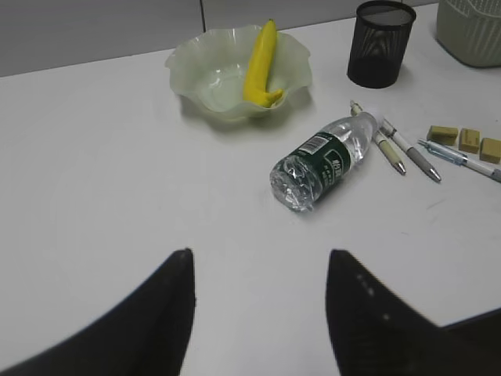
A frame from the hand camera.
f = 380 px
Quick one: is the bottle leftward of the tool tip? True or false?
False

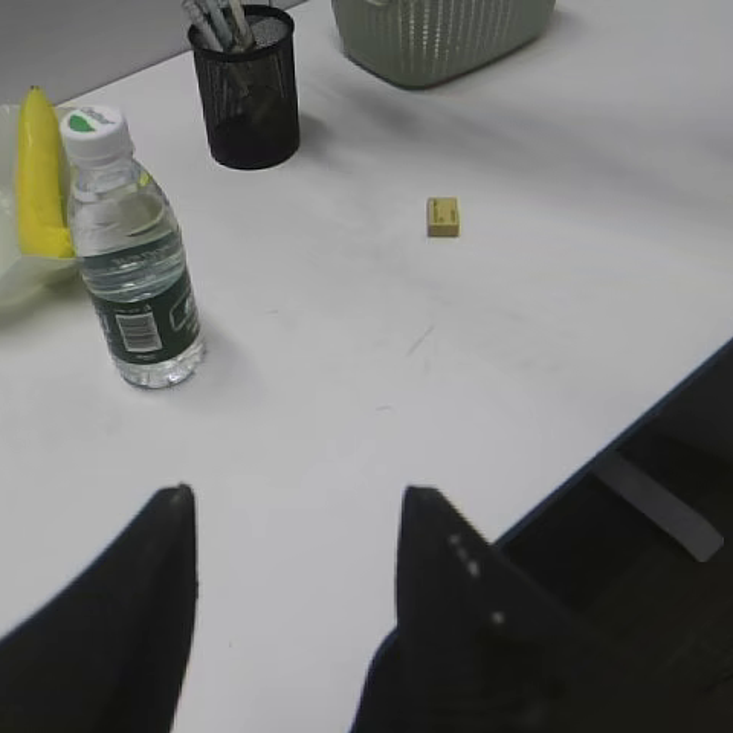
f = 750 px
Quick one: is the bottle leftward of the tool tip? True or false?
True

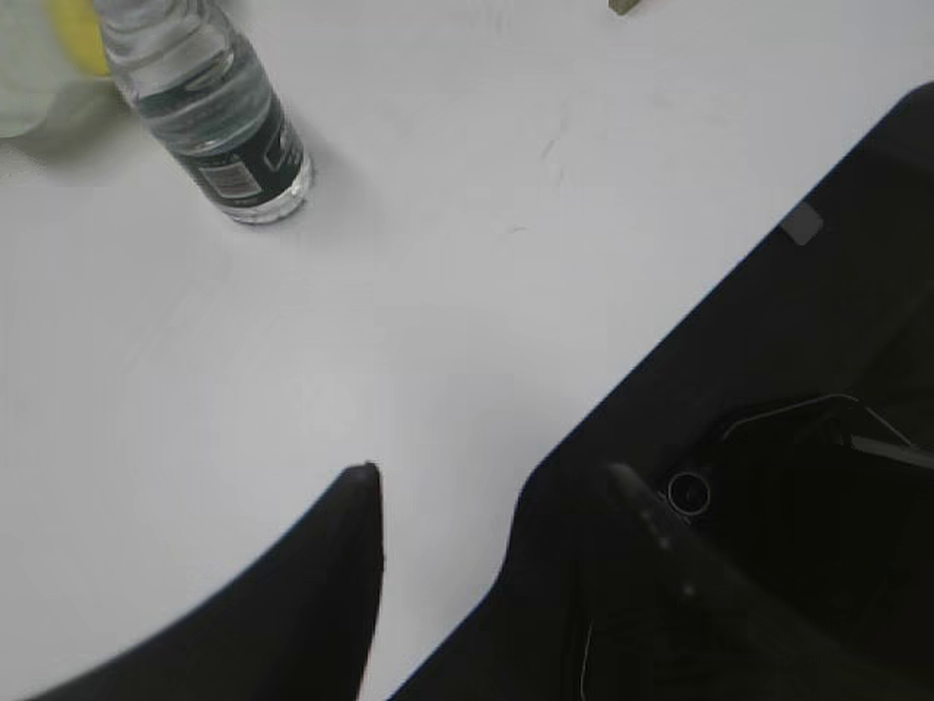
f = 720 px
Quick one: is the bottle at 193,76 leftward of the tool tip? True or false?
True

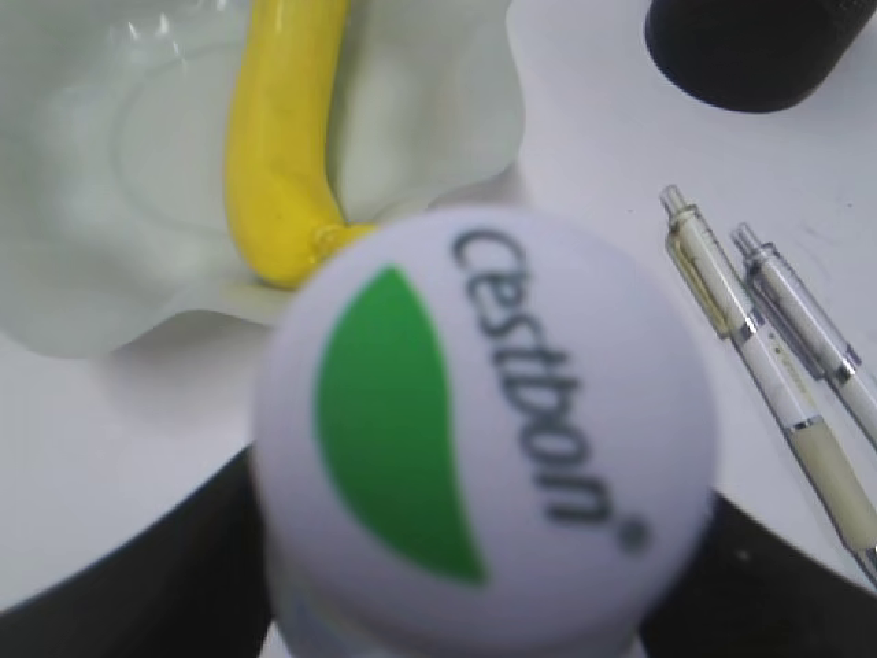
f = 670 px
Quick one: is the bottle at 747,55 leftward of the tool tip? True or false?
False

